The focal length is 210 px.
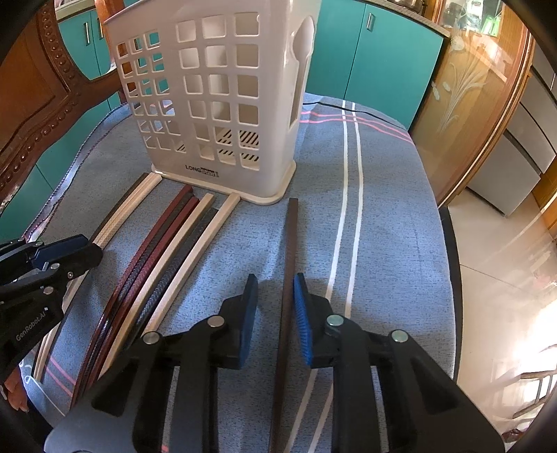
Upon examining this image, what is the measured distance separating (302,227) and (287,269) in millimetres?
33

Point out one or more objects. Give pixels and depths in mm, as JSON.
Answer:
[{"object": "single dark brown stick", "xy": [288, 265], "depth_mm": 129}, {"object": "blue striped cloth", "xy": [383, 216], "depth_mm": 148}]

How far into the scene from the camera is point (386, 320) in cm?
10.6

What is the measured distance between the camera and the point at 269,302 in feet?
0.382

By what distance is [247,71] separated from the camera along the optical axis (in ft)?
0.267

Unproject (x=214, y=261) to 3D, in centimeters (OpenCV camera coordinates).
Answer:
(-3.8, 2.2, 12.9)

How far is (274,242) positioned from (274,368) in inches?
3.05

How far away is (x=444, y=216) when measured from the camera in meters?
0.762

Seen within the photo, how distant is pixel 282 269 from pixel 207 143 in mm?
93

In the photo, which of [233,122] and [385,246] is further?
[385,246]

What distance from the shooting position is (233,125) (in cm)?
11.1

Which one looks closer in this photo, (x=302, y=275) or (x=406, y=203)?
(x=302, y=275)

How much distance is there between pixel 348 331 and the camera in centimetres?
6.8

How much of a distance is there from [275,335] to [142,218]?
0.129 metres

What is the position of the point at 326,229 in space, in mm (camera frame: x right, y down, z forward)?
(35, 2, 145)

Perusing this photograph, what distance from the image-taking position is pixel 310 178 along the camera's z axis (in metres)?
0.170

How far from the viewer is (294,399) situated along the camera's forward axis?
8.4cm

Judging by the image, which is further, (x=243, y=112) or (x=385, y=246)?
(x=385, y=246)
